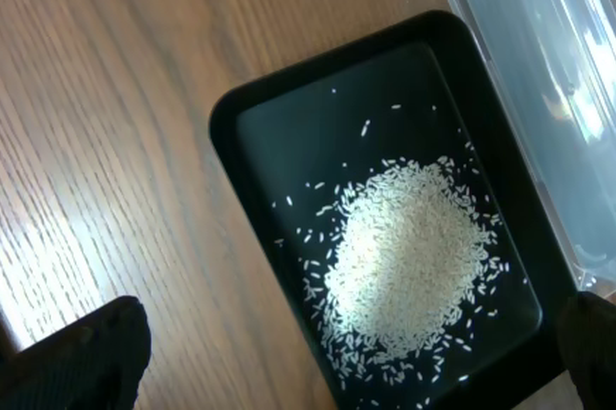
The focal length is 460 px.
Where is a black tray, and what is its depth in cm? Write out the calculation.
Location: (286, 122)
Edges: (281, 285), (532, 182)
Size in pixels = √((532 − 281)² + (285 − 182)²) = 271 px
Physical size ≈ 19.0 cm
Depth = focal length × physical size ÷ size in pixels = 460 × 19.0 ÷ 271 = 32.3 cm
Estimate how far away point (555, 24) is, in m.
0.278
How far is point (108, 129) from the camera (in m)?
0.282
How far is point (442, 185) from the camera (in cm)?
34.1
